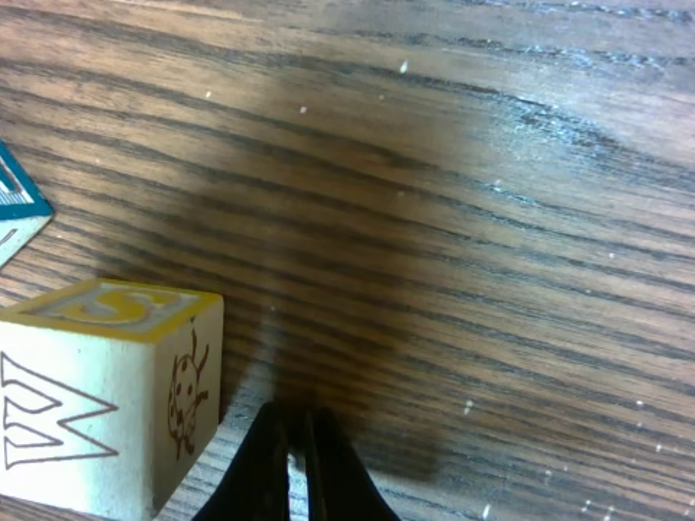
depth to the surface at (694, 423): 9.0 centimetres
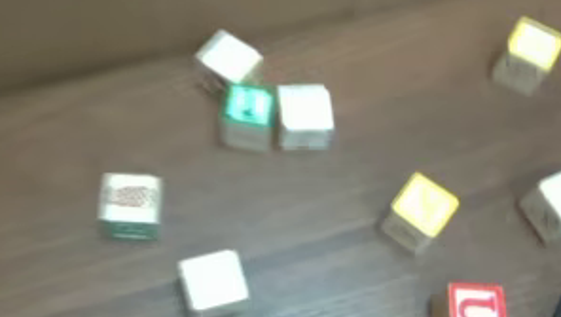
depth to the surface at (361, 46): 46.2 centimetres
